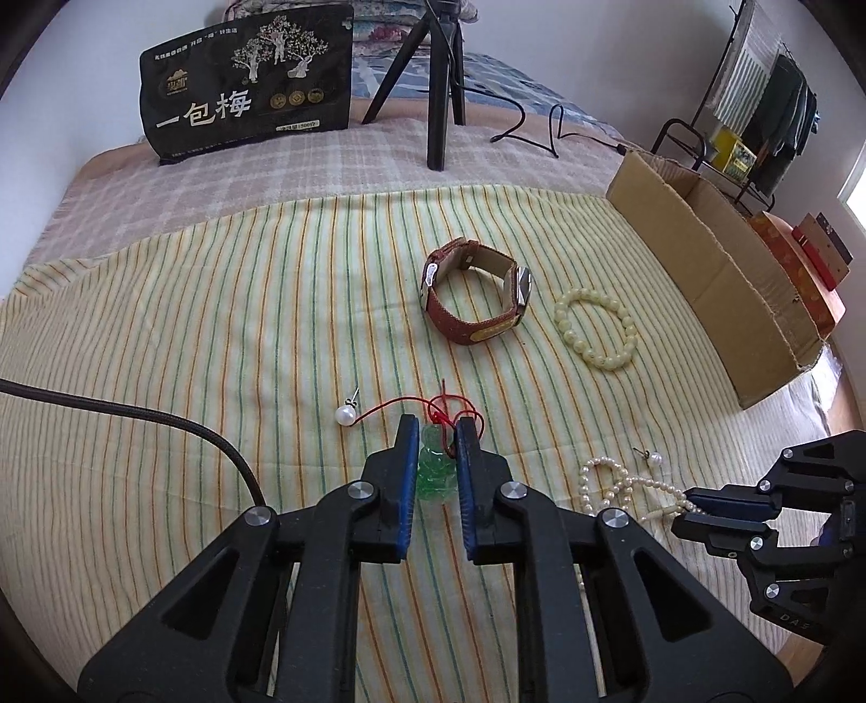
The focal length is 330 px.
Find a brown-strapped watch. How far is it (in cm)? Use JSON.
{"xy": [461, 252], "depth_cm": 18.4}
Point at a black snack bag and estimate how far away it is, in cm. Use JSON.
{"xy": [260, 101], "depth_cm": 23.5}
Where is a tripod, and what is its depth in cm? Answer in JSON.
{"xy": [440, 125], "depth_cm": 25.9}
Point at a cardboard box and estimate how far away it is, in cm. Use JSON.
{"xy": [683, 238], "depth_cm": 20.8}
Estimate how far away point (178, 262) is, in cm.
16.5
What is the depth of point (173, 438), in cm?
11.2
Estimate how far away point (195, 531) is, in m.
0.094
